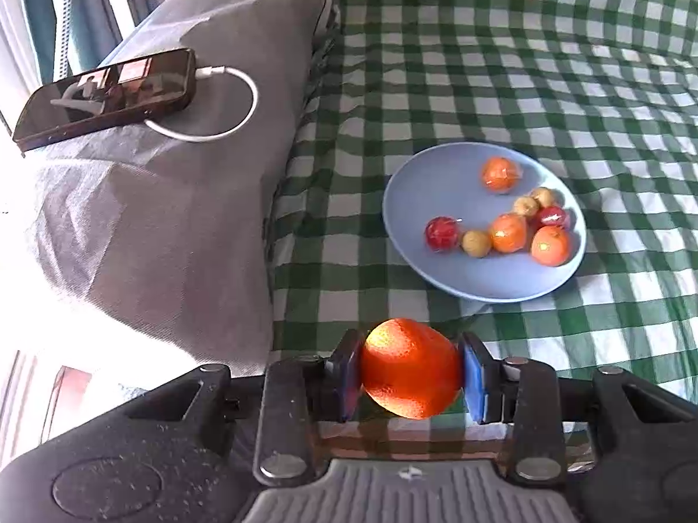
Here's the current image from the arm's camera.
narrower than 60 millimeters, the orange fruit at pixel 411,368?
a) Yes b) No

a) Yes

Which is the more faraway one, the cloth at pixel 618,16 or the phone?
a) the cloth b) the phone

a) the cloth

Between the plate and the orange fruit at pixel 411,368, which is nearer the lens?
a) the orange fruit b) the plate

a) the orange fruit

